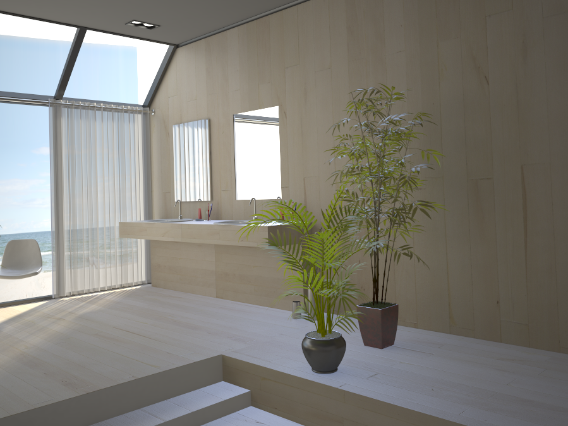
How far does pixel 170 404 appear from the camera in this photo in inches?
132

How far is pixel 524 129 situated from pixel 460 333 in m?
1.46

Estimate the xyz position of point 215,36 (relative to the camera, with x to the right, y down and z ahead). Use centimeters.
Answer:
(-72, -185, 574)

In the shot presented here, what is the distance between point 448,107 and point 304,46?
1.54m

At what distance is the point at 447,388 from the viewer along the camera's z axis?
117 inches

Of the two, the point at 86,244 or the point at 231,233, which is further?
the point at 86,244

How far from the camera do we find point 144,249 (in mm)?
6567

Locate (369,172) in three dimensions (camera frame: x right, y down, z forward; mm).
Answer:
(571, -272, 3720)

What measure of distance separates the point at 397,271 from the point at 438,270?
1.13ft

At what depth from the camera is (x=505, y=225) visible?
12.2 feet

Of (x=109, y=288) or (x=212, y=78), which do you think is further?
(x=109, y=288)

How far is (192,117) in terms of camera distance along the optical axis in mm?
6082

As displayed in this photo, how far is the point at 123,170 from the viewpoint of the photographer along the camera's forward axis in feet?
20.9

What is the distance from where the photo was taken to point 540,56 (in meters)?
3.49

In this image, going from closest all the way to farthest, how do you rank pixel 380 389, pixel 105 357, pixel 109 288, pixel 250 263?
pixel 380 389, pixel 105 357, pixel 250 263, pixel 109 288

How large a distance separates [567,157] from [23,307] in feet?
16.2

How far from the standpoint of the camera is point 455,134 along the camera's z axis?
154 inches

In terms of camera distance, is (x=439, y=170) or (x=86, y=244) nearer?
(x=439, y=170)

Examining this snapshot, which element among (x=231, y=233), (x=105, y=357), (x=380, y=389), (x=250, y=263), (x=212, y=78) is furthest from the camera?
(x=212, y=78)

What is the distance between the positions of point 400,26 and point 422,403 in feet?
8.94

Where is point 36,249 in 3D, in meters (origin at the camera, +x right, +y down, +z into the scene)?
(-2.40, 0.35, 5.42)

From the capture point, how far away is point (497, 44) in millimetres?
3673

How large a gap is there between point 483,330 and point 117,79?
47.6 feet
